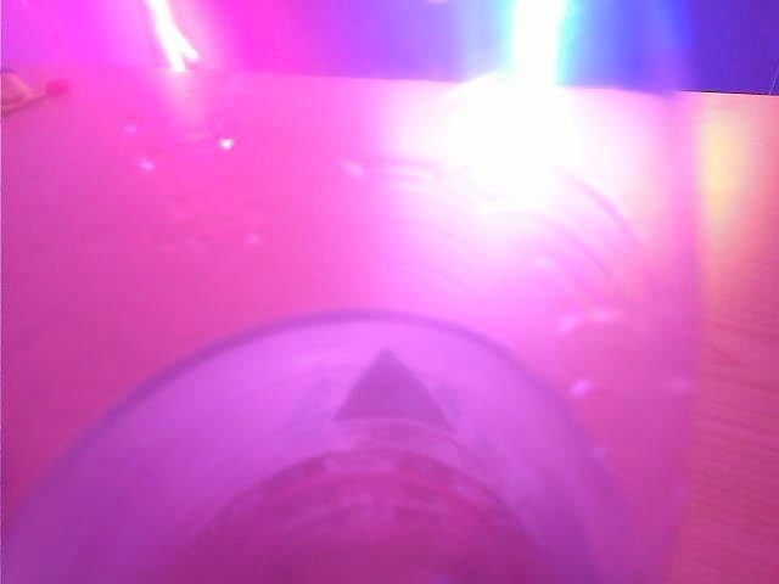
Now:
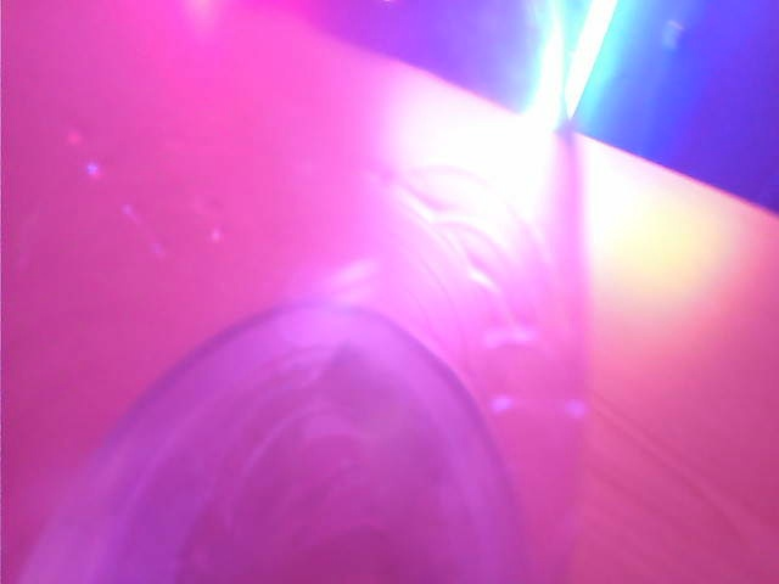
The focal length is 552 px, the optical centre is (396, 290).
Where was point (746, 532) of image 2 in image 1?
[746, 367]
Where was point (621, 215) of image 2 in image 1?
[577, 139]
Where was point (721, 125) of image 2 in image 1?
[693, 48]
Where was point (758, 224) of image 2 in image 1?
[719, 107]
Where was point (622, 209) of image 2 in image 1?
[577, 134]
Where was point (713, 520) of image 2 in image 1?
[708, 365]
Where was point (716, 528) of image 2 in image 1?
[712, 372]
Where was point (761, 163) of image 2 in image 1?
[745, 71]
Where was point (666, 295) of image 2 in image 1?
[631, 191]
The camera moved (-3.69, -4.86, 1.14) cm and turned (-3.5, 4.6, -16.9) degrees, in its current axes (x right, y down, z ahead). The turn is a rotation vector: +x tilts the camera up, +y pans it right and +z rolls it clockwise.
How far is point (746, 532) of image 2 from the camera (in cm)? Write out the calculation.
Same point in image 1: (746, 367)
Lens distortion: small
Without the rotation = (746, 367) rotated by (3.5, -4.6, 16.9) degrees = (654, 417)
Parallax in y = 417 - 532 = -115 px
Pixels from centre = 417 - 290 = 127 px
Depth = (focal length * move down - pixels from centre * move ahead) / parallax = (552 * (-4.86) - 127 * 1.14) / (-115) = (-2682.72 - 144.78) / (-115) = -2827.5 / (-115) = 24.6 cm
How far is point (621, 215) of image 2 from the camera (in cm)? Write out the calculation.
Same point in image 1: (577, 139)
Lens distortion: small
Without the rotation = (577, 139) rotated by (3.5, -4.6, 16.9) degrees = (572, 160)
Parallax in y = 160 - 215 = -55 px
Pixels from centre = 160 - 290 = -130 px
Depth = (focal length * move down - pixels from centre * move ahead) / parallax = (552 * (-4.86) - (-130) * 1.14) / (-55) = (-2682.72 - (-148.2)) / (-55) = -2534.52 / (-55) = 46.1 cm
